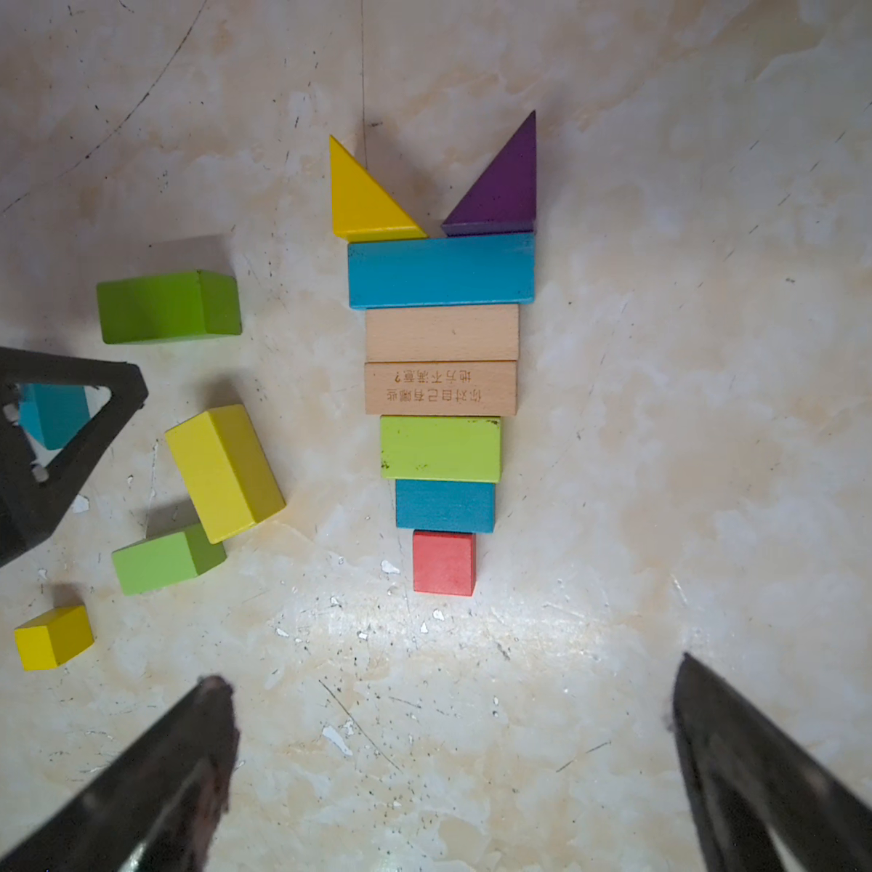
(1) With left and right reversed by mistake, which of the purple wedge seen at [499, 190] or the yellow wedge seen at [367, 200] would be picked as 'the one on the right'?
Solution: the yellow wedge
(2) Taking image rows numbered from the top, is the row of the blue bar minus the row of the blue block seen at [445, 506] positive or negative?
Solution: negative
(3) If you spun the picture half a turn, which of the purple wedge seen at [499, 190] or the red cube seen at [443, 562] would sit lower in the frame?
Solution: the purple wedge
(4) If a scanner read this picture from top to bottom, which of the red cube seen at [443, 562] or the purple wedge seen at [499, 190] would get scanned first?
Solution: the purple wedge
